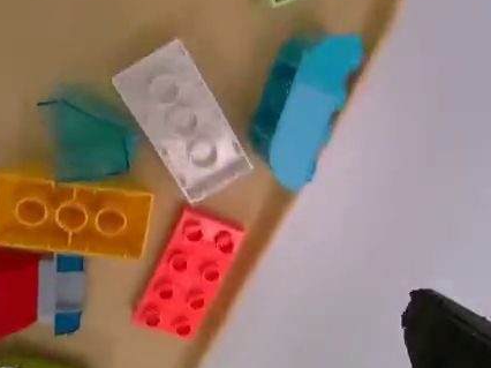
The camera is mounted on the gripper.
Shifting my gaze from the white brick at 182,120 to the yellow-orange brick at 70,215 in this shot, do my eyes move right or left?
Left.

Where should a robot be, right or left of the yellow-orange brick at 70,215, to push it away from the side edge of the picture it's nearest?
Left.

